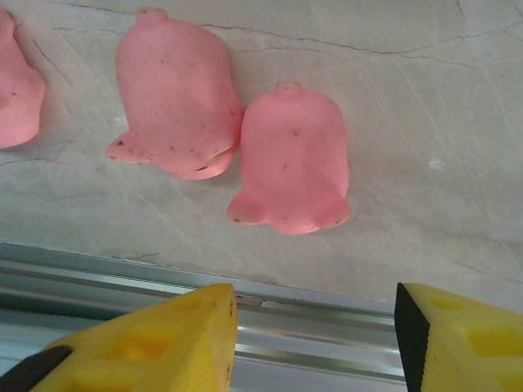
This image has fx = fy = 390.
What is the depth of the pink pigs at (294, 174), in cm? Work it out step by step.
Real size ≈ 4.1 cm
Edges: (285, 233), (309, 89)
Size in pixels = √((309 − 285)² + (233 − 89)²) = 146 px
Distance = focal length × real size ÷ size in pixels = 390 × 4.1 ÷ 146 = 11.0 cm
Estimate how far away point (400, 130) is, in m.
0.118
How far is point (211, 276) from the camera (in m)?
0.149
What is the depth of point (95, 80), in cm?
12.1
